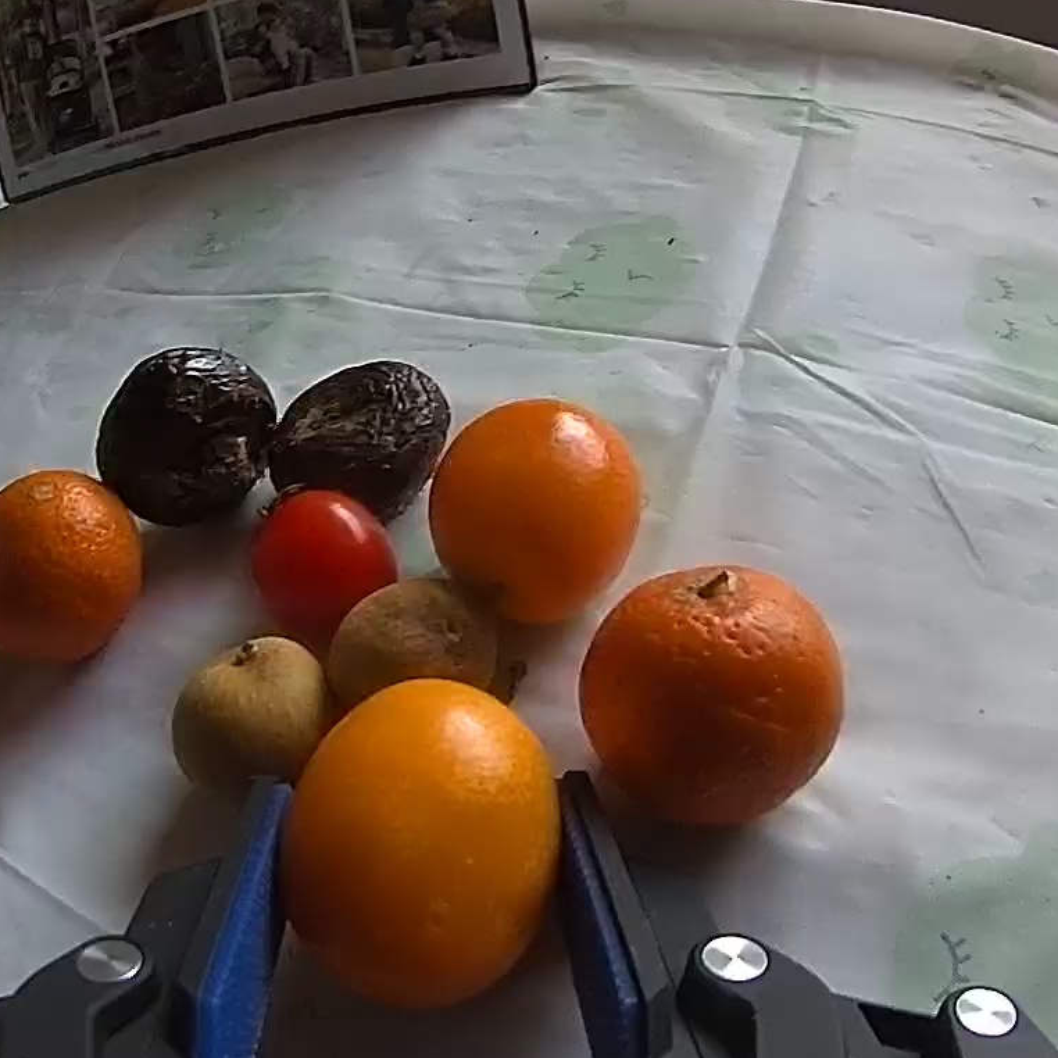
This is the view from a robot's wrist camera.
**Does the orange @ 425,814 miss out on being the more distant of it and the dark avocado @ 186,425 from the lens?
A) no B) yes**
B

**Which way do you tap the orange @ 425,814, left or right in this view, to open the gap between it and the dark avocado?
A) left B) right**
B

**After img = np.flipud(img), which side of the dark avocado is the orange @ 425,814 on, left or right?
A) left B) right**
B

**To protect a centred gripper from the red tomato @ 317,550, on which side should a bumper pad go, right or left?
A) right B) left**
B

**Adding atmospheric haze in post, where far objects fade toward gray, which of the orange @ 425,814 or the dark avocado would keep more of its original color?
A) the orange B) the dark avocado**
A

